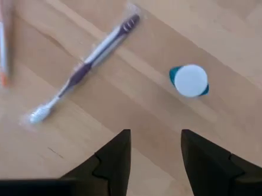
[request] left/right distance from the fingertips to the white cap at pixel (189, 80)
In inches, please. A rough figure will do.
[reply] right 1 in
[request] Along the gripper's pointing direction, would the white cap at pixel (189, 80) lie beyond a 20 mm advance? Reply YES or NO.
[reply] YES
